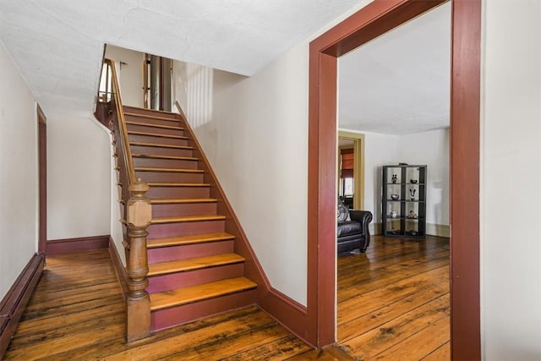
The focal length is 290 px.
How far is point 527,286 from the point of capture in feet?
3.17

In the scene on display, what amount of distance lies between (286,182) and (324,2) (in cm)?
113

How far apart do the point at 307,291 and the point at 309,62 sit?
1489 millimetres

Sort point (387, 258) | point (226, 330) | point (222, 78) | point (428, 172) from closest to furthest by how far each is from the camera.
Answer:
point (226, 330)
point (222, 78)
point (387, 258)
point (428, 172)

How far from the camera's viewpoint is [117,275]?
3.17 meters

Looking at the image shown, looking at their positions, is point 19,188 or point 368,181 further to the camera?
point 368,181

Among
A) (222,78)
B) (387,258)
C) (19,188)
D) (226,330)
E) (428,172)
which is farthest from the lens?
(428,172)

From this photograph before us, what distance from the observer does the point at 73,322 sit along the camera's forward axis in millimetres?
2154

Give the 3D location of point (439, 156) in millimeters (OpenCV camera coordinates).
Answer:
(3271, -457, 5574)

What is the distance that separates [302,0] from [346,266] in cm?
300

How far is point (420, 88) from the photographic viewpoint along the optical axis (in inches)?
124

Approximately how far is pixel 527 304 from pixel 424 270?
2.77 m

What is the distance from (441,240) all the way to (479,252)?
480cm

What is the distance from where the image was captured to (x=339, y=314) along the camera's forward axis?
2.33 meters

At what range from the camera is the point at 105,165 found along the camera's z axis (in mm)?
4508

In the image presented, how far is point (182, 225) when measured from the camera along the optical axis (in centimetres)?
282

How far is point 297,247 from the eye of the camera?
2.01 meters

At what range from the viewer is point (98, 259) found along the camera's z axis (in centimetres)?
384

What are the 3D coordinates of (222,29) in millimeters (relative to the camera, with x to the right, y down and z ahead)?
(-287, -909, 1735)

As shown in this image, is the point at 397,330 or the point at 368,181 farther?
the point at 368,181

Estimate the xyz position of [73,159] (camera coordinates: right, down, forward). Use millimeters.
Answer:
(-2936, -314, 4297)

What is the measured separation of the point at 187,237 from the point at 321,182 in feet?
5.11

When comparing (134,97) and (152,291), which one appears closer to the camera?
(152,291)
